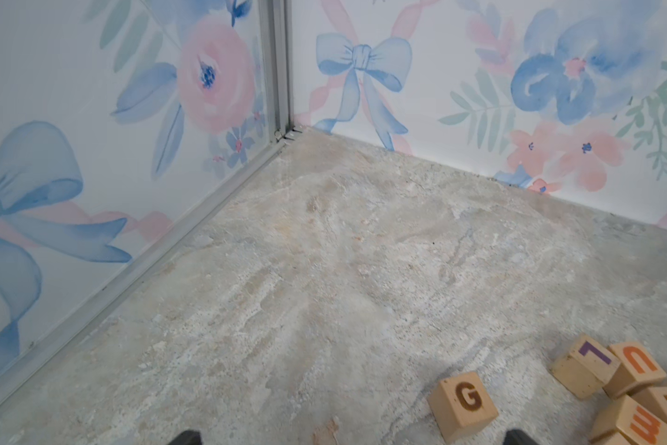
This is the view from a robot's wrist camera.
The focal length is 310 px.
required lateral move for the light-wood letter block located at (585,368) ... right
jaw tips to the light-wood letter block located at (585,368) forward along the tool axis ... 11.1 centimeters
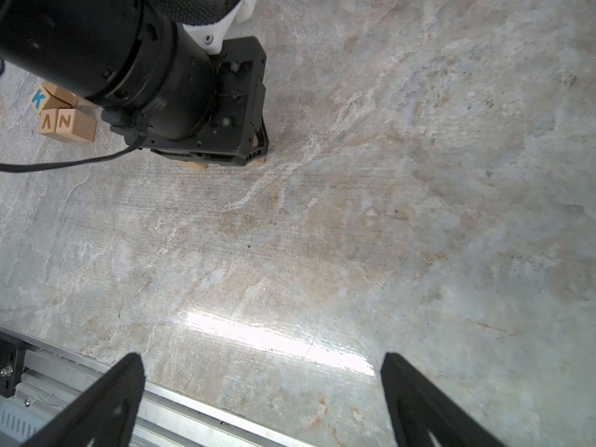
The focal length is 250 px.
required lateral move for the wooden block located at (43,101) ... left
jaw tips to the wooden block located at (43,101) forward along the tool axis ... 29.9 centimeters
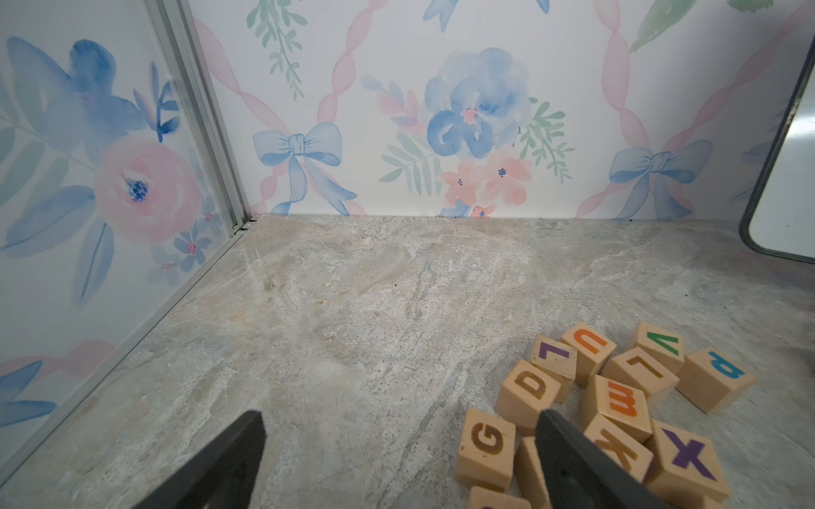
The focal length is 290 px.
required lateral move for the light-wood letter block located at (488,435) ... right
jaw tips to the wooden block located at (714,380) forward along the tool axis ... 8.0 centimeters
